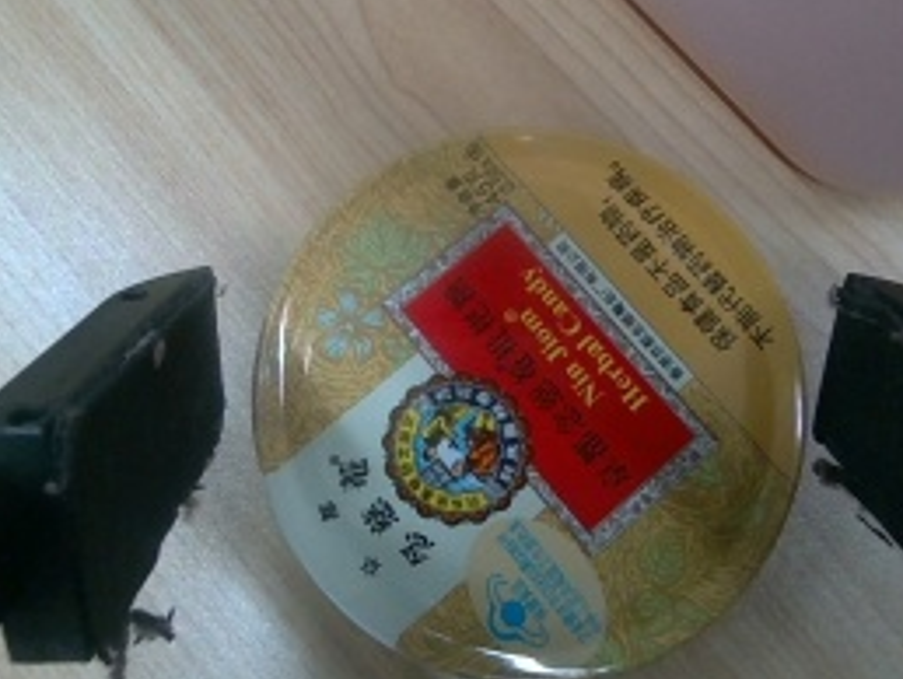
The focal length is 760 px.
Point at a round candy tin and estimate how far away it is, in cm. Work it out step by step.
Pixel: (530, 439)
Edge pixels: (257, 407), (799, 407)
Apparent span = 799 - 257 = 542 px
True span ≈ 6.9 cm
Distance from the camera = focal length · true span / apparent span = 760 · 6.9 / 542 = 9.7 cm
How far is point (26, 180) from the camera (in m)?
0.13
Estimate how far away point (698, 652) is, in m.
0.11
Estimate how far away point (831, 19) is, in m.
0.09
